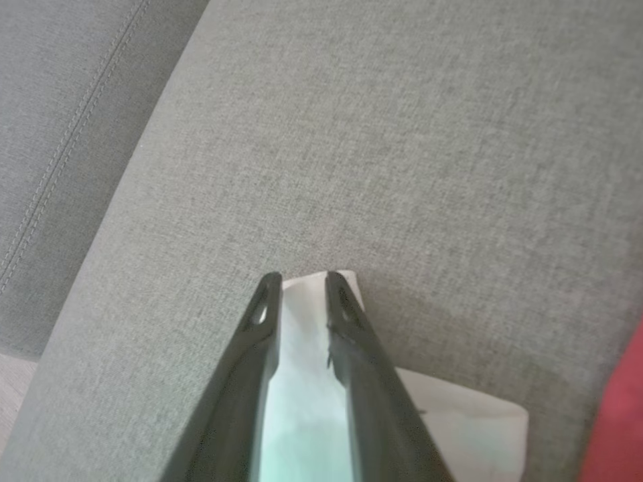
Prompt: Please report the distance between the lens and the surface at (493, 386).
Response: 0.095 metres

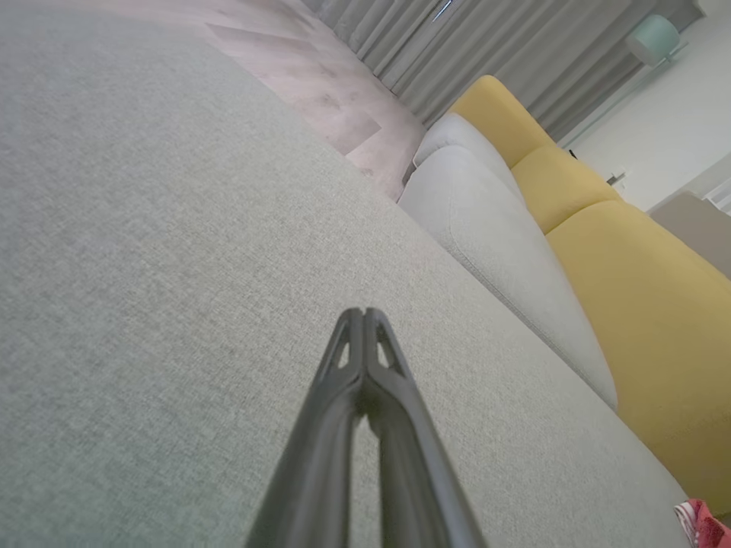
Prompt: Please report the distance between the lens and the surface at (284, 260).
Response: 0.219 metres

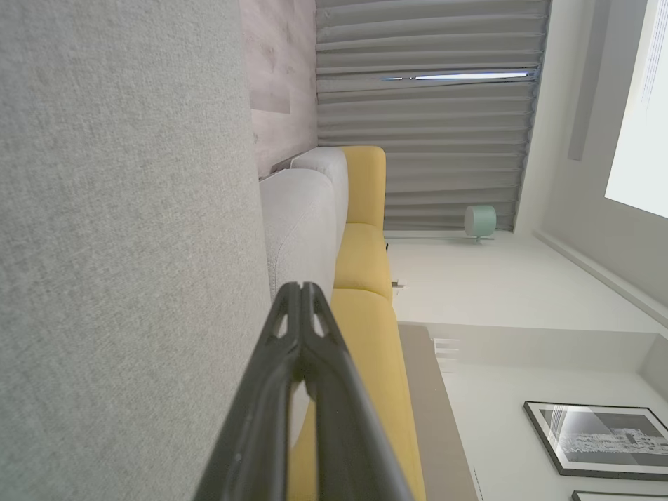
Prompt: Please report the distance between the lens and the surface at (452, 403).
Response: 1.802 metres

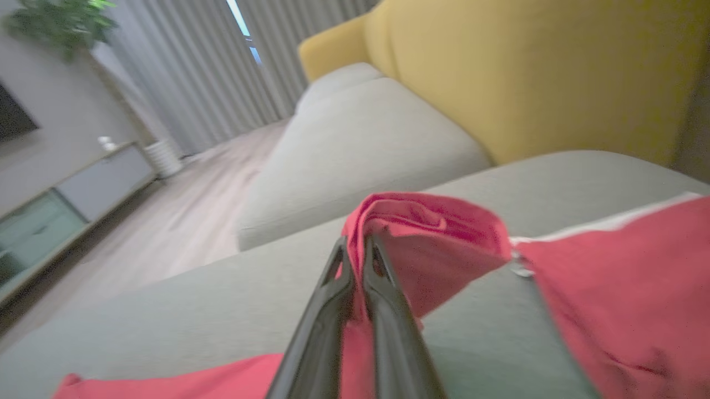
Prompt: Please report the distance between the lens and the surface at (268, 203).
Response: 0.574 metres

